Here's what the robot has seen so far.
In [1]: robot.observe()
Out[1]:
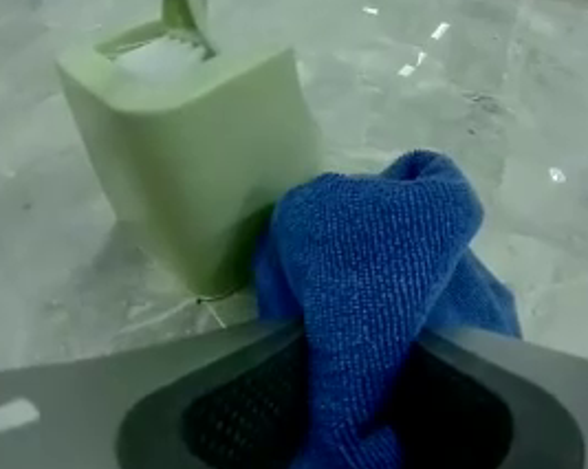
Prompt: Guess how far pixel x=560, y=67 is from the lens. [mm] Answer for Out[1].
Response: 313 mm.

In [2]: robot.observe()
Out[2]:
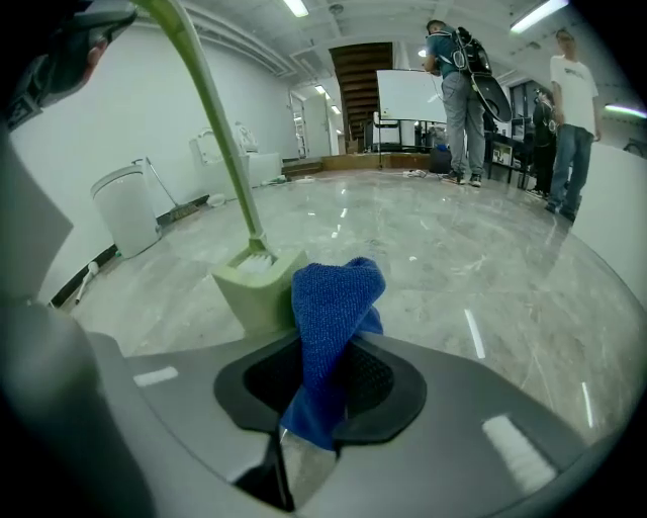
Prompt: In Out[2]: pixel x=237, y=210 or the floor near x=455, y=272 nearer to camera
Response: The floor near x=455, y=272.

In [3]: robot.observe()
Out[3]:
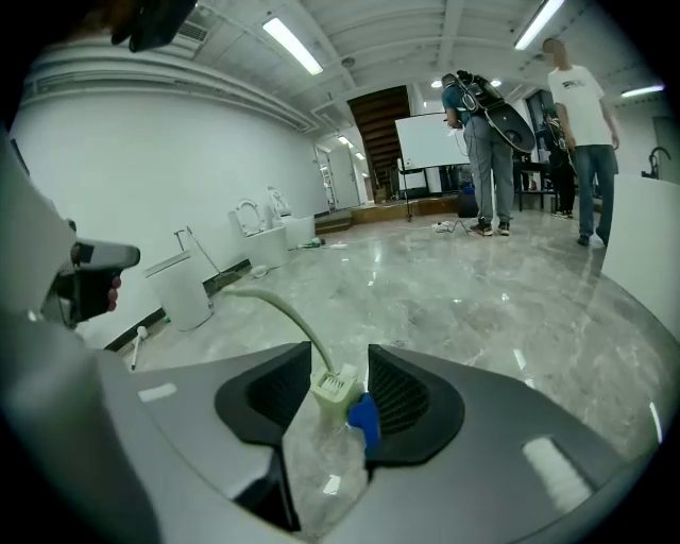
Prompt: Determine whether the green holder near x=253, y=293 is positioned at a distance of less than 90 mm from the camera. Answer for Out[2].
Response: No.

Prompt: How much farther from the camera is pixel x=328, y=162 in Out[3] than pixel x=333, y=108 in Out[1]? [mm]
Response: 4359 mm.

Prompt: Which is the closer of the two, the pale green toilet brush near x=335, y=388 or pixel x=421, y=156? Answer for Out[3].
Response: The pale green toilet brush near x=335, y=388.

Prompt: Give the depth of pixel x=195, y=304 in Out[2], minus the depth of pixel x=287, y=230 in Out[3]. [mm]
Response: -1920 mm.

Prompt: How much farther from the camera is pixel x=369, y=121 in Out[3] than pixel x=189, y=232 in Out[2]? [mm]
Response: 2407 mm.

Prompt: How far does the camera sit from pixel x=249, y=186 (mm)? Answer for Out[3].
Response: 2096 mm.

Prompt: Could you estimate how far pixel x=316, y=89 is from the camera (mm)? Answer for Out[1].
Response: 281 mm.

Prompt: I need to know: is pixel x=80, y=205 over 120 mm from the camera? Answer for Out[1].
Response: Yes.

